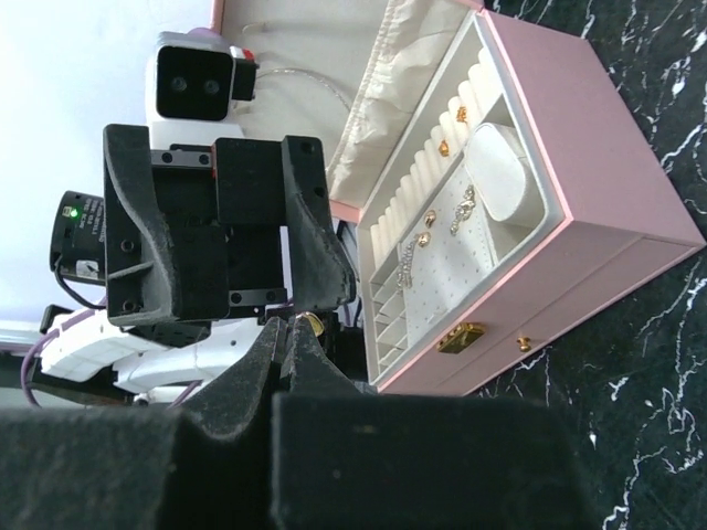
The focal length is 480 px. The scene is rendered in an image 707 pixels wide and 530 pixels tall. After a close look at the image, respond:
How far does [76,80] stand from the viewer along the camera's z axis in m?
0.616

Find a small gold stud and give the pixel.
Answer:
[313,322]

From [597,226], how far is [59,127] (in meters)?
0.698

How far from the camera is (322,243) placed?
219mm

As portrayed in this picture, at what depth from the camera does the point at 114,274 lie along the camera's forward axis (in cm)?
21.8

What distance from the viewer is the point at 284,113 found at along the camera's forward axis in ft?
1.343

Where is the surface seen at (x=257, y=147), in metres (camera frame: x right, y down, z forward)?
(-0.055, -0.067, 0.270)

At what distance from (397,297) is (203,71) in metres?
0.217

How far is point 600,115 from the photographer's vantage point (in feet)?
0.913

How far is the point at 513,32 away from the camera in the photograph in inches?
11.82

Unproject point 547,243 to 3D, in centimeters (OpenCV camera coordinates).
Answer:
(8.8, -1.0, 22.8)

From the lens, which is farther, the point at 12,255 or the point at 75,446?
the point at 12,255

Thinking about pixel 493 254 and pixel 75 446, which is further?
pixel 493 254

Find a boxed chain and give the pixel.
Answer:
[407,262]

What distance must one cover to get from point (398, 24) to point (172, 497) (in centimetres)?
35.6

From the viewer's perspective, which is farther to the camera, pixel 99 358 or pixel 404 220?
pixel 99 358

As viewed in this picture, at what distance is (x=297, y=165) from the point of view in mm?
261

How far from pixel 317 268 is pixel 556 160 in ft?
0.408

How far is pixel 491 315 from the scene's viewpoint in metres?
0.284
